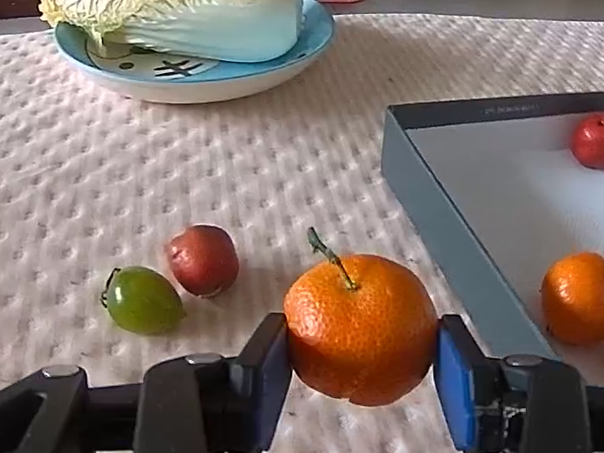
[request] Suppose you skip the orange at x=580, y=290 except when it is farther from the camera than the cabbage at x=218, y=0. Do you skip the orange at x=580, y=290?
[reply] yes
[request] Which would use up more space in a suitcase: the red apple at x=203, y=263 or the cabbage at x=218, y=0?
[reply] the cabbage
[request] Which way should the camera pan to push the green fruit at x=141, y=298 further from the centre of the view, left or right?
[reply] right
[request] Suppose the red apple at x=203, y=263 gets bumped rightward in the photo. Does that move it toward the centre?
[reply] yes
[request] Would sliding the cabbage at x=218, y=0 a little leftward in the image bring it nearer to the orange at x=580, y=290?
[reply] no
[request] Which of the red apple at x=203, y=263 or the orange at x=580, y=290 does not have the other one to its right, from the camera's view?
[reply] the orange
